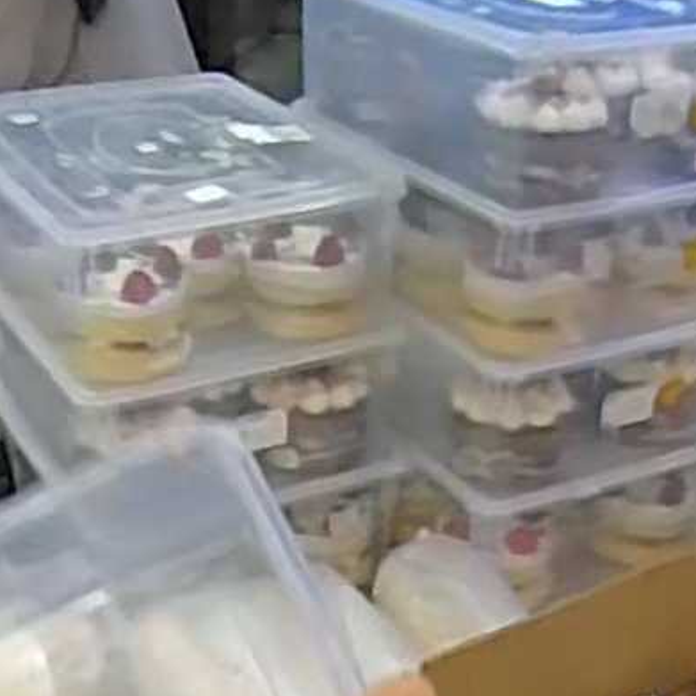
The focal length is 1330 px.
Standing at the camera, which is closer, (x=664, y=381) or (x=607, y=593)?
(x=607, y=593)

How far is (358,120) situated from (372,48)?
0.07 m

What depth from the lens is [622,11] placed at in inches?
42.76

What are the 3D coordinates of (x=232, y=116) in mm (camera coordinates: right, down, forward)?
(-104, -207, 1194)

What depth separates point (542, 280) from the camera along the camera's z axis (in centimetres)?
101.7

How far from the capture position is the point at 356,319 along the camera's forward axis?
1.11 m

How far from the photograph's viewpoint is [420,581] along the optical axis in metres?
1.04

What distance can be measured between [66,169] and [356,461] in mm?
342

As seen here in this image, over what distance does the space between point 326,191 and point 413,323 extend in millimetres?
132

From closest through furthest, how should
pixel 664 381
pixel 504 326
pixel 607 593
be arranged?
pixel 607 593, pixel 504 326, pixel 664 381

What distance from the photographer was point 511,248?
3.254 ft

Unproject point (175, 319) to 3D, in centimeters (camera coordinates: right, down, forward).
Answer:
(-13.1, -2.2, 100.5)

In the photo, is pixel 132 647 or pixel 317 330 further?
pixel 317 330

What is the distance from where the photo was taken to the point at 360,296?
42.88 inches

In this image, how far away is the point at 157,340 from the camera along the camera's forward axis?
991 millimetres

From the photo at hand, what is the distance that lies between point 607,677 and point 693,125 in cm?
42.5

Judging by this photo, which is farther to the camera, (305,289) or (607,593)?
(305,289)

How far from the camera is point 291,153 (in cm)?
109.8

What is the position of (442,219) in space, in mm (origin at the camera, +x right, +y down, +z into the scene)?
(76, -104, 1084)

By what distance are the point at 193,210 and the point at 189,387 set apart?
163 mm

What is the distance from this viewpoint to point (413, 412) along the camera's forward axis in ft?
3.72

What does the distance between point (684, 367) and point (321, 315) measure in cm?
31.7

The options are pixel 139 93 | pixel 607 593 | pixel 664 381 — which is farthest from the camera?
pixel 139 93
